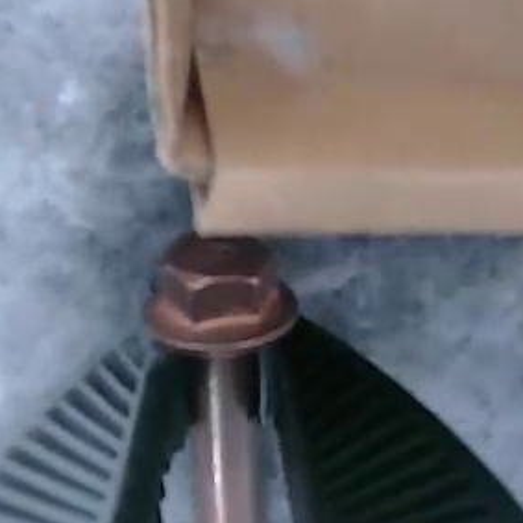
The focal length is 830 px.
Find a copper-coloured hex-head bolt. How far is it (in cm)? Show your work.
Position in the image: (220, 304)
Opposite edges: (155, 290), (297, 304)
Size in the image = sqrt((297 - 155)^2 + (304 - 290)^2) = 143 px
Real size: about 1.9 cm
Distance from the camera = focal length * real size / size in the image = 830 * 1.9 / 143 = 11.0 cm
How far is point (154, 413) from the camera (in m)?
0.105
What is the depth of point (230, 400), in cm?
11.5
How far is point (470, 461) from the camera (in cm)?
9.4
